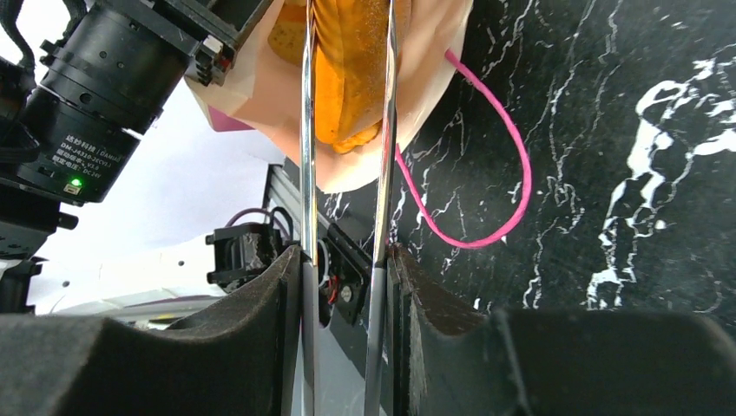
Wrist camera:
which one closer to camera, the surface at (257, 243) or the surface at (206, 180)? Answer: surface at (257, 243)
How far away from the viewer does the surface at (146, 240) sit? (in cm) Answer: 70.0
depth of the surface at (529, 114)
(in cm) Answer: 26.1
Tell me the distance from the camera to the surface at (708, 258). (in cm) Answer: 17.4
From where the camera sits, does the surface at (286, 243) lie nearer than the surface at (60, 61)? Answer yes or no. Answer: No
